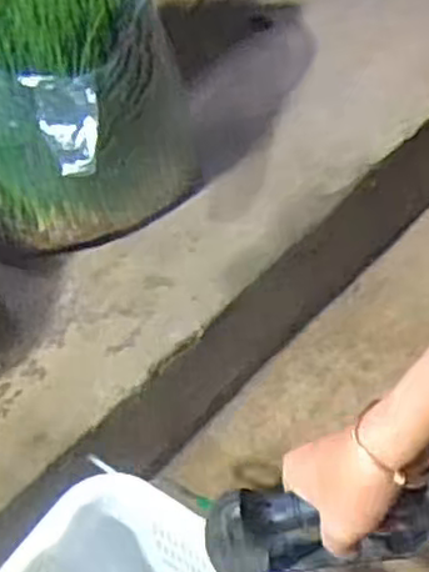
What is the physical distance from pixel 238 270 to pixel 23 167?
0.354 meters

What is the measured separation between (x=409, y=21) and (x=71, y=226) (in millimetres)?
793

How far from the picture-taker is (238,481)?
4.270ft

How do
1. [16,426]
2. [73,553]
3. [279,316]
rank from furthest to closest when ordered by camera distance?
[279,316]
[16,426]
[73,553]

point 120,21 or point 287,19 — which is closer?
point 120,21

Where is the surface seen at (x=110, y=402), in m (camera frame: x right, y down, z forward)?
(-0.146, 0.164, 1.169)

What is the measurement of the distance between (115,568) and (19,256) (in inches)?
19.23

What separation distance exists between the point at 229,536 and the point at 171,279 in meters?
0.702

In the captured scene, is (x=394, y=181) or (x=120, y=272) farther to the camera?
(x=394, y=181)

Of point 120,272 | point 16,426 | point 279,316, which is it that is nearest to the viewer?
point 16,426

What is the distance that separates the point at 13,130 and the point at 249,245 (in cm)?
40.5

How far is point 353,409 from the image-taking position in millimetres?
1375

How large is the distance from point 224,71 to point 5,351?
60.5 centimetres

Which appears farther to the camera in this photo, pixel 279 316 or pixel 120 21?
pixel 279 316

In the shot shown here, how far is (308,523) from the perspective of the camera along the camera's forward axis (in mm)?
595

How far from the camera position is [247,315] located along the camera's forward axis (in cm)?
138.4

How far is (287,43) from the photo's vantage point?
1.492 meters

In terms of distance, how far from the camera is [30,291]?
1.233 metres

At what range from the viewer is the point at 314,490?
0.569 m

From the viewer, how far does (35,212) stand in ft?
4.056

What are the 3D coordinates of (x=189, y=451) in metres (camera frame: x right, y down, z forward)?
(-0.039, 0.258, 1.296)

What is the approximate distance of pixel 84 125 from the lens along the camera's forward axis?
1.028 meters

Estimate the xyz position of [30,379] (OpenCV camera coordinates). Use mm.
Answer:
(-263, 133, 1185)
